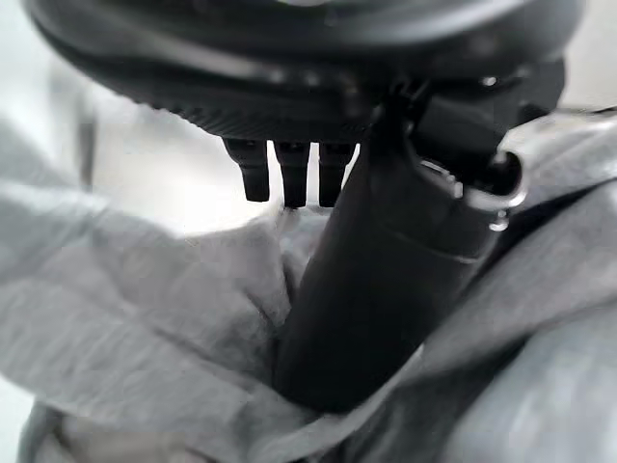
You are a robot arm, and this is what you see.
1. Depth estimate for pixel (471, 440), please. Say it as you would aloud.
Eighty-four millimetres.
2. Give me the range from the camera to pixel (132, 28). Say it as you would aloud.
Forty-four millimetres.
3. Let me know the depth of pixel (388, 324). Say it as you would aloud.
Seventy-five millimetres.
